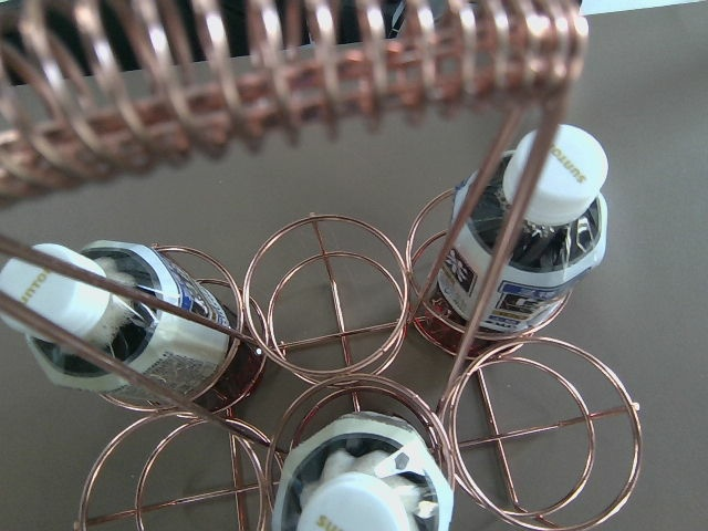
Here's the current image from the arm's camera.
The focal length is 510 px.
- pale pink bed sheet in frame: no
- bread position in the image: not found
